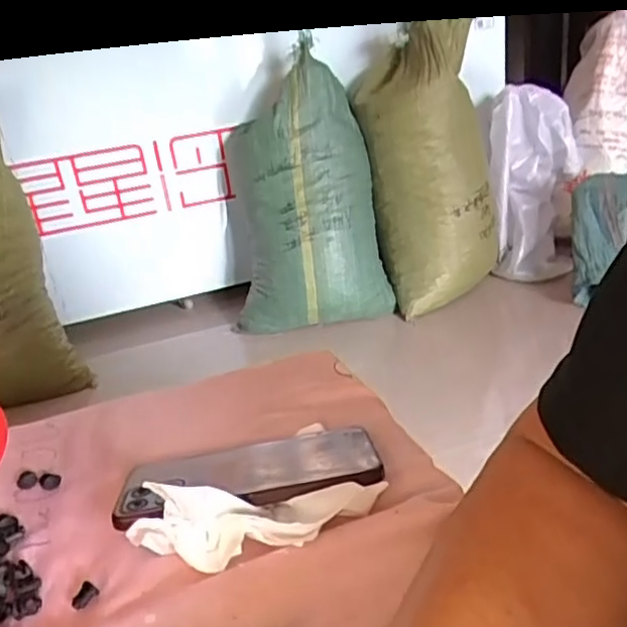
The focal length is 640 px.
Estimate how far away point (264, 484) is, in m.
0.396
